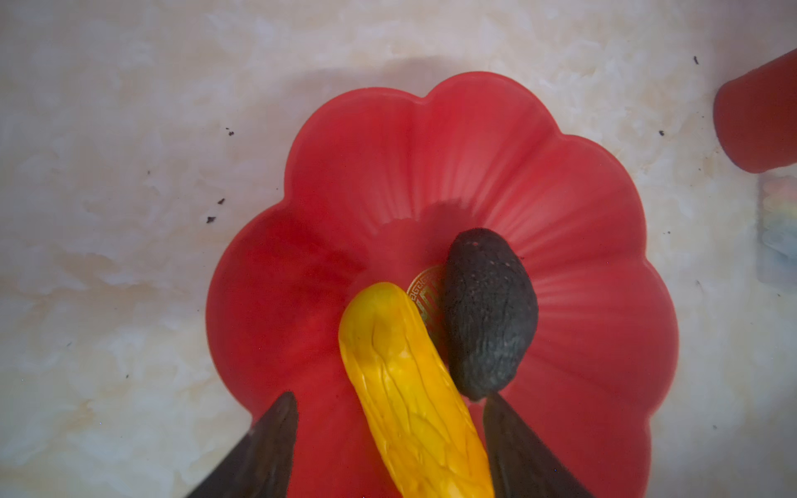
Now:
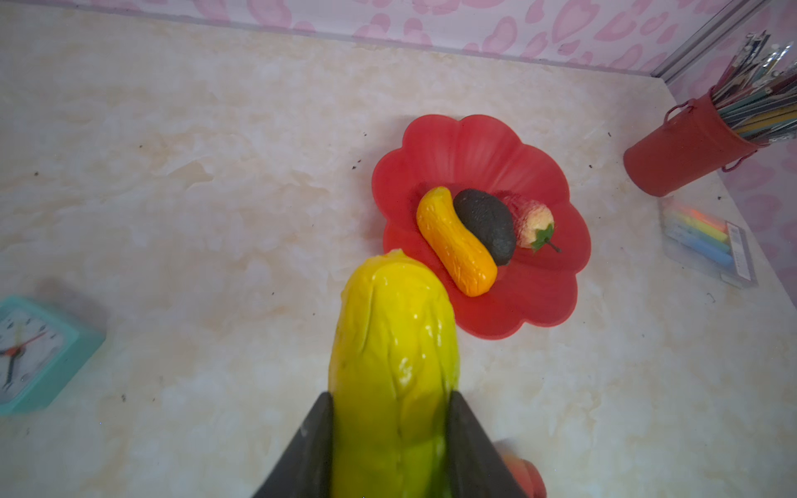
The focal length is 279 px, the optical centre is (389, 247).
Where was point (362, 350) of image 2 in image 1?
moved
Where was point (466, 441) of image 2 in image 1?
on the gripper
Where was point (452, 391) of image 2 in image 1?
moved
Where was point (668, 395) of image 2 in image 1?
out of view
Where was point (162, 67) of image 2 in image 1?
out of view
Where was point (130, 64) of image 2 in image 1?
out of view
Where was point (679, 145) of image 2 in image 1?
out of view
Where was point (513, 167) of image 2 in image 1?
[534, 184]
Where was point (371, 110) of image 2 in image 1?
[241, 68]
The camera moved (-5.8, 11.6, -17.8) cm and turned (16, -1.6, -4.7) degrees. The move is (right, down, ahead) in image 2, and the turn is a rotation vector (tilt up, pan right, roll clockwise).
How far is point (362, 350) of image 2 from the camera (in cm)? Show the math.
Same point in image 1: it moved, so can't triangulate
Estimated depth ≈ 8.2 cm
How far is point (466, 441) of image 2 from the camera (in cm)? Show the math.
Same point in image 1: it moves with the camera, so can't triangulate
Estimated depth ≈ 7.2 cm
